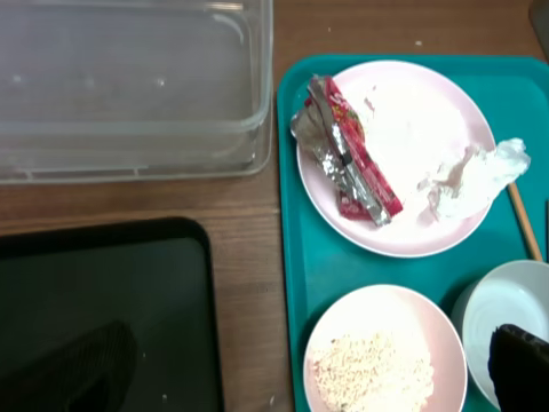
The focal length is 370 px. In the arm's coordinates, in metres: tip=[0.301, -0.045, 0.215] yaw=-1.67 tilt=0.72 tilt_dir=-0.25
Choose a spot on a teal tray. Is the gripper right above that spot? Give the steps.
Teal tray: at (515, 87)
Going straight down, the gripper lands at: (277, 313)
Gap right in the image ≈ 0.241 m
Gap up in the image ≈ 0.228 m
Image right, in the arm's axes = (cos(yaw), sin(yaw)) = (cos(-1.67), sin(-1.67)) = (-0.099, -0.995)
Image up, in the arm's axes = (-sin(yaw), cos(yaw)) = (0.995, -0.099)
Move = gap right × image right + gap up × image up = 0.241 × (-0.099, -0.995) + 0.228 × (0.995, -0.099) = (0.203, -0.262) m
Goal = tip + move = (0.301, -0.045) + (0.203, -0.262) = (0.504, -0.307) m
Distance to move = √(0.203² + (-0.262)²) = 0.331 m
Lined up (within 0.02 m)? 0.331 ≥ 0.02, so no
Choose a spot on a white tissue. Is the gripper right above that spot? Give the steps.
White tissue: at (469, 181)
Going straight down, the gripper lands at: (277, 313)
Gap right in the image ≈ 0.155 m
Gap up in the image ≈ 0.108 m
Image right, in the arm's axes = (cos(yaw), sin(yaw)) = (cos(-1.67), sin(-1.67)) = (-0.099, -0.995)
Image up, in the arm's axes = (-sin(yaw), cos(yaw)) = (0.995, -0.099)
Move = gap right × image right + gap up × image up = 0.155 × (-0.099, -0.995) + 0.108 × (0.995, -0.099) = (0.092, -0.165) m
Goal = tip + move = (0.301, -0.045) + (0.092, -0.165) = (0.393, -0.210) m
Distance to move = √(0.092² + (-0.165)²) = 0.189 m
Lined up (within 0.02 m)? 0.189 ≥ 0.02, so no
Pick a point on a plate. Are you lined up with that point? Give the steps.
Plate: at (431, 124)
Going straight down, the gripper lands at: (277, 313)
Gap right in the image ≈ 0.141 m
Gap up in the image ≈ 0.175 m
Image right, in the arm's axes = (cos(yaw), sin(yaw)) = (cos(-1.67), sin(-1.67)) = (-0.099, -0.995)
Image up, in the arm's axes = (-sin(yaw), cos(yaw)) = (0.995, -0.099)
Move = gap right × image right + gap up × image up = 0.141 × (-0.099, -0.995) + 0.175 × (0.995, -0.099) = (0.160, -0.158) m
Goal = tip + move = (0.301, -0.045) + (0.160, -0.158) = (0.461, -0.203) m
Distance to move = √(0.160² + (-0.158)²) = 0.225 m
Lined up (within 0.02 m)? 0.225 ≥ 0.02, so no
